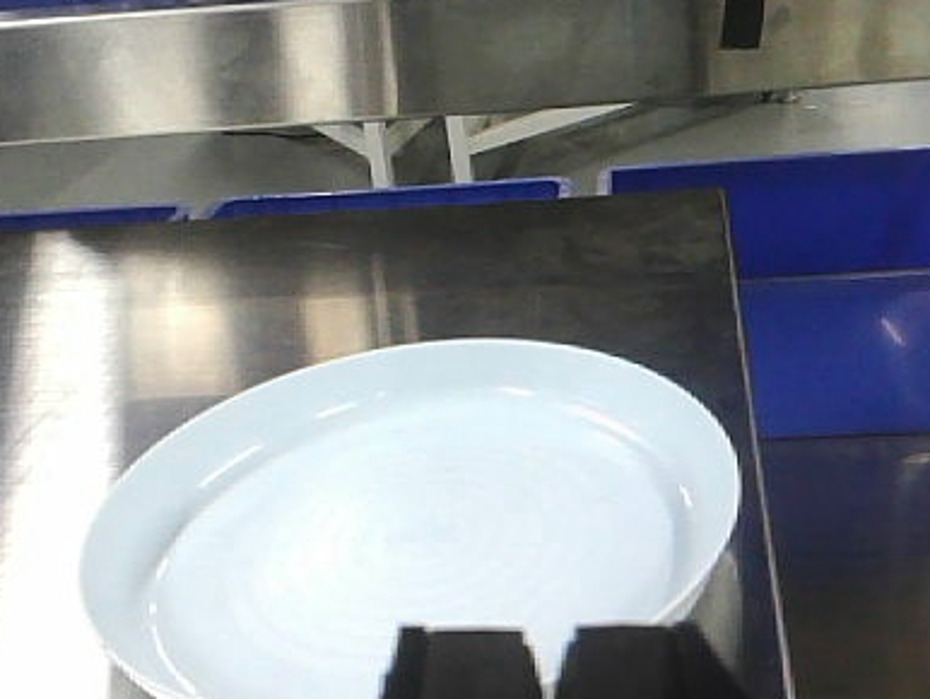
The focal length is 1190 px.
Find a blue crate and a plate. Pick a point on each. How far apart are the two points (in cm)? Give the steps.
Blue crate: at (923, 288), depth ≈ 102.6 cm
Plate: at (545, 488), depth ≈ 36.3 cm
Offset across the image ≈ 34.4 cm
Depth offset = 102.6 - 36.3 = 66.3 cm
Straight-line distance = √(offset across the image² + depth offset²) = √(34.4² + 66.3²) = 74.7 cm
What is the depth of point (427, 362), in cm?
41.2
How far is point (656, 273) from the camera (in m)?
0.49
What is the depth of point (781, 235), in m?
1.32
